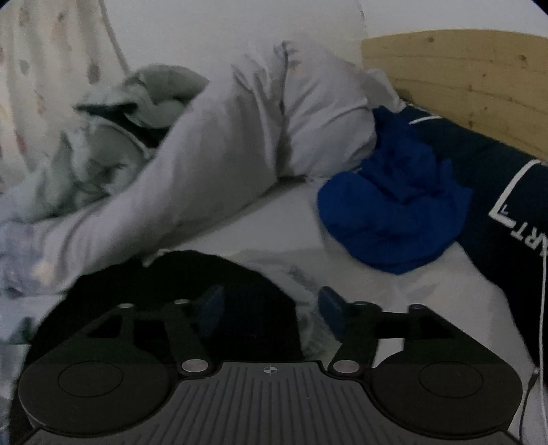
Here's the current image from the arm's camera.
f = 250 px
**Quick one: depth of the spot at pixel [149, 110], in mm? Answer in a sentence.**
Along the camera's viewing axis, the spot at pixel [149, 110] is 483 mm out.

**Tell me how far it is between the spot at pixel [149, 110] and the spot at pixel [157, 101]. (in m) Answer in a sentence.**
The estimated distance from the spot at pixel [157, 101] to the spot at pixel [149, 110] is 0.048 m.

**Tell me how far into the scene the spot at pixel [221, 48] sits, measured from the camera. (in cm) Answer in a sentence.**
The spot at pixel [221, 48] appears at a camera distance of 80.6 cm.

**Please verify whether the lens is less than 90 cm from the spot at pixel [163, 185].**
yes

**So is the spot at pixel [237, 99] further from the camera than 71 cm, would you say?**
no

